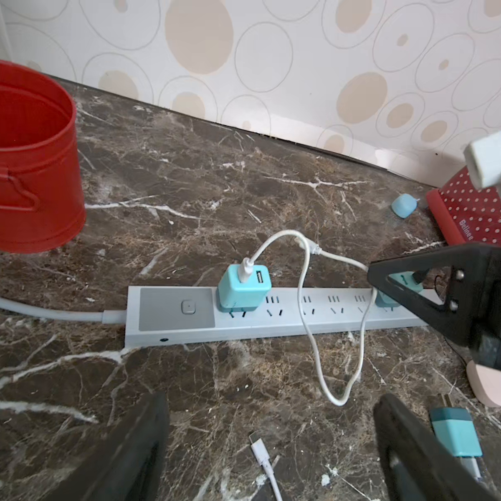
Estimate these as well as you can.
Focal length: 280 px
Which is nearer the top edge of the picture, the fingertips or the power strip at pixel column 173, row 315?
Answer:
the power strip at pixel column 173, row 315
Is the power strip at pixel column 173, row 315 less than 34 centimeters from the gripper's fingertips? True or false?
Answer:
true
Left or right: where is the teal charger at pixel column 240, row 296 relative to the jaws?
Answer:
left
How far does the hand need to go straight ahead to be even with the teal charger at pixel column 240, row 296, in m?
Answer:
0.143
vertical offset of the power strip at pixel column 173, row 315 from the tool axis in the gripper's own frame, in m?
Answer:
down 0.075
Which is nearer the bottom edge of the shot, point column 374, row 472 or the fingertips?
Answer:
point column 374, row 472
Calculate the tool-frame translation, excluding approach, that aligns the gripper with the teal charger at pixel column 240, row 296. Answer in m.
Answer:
left 0.025, down 0.059
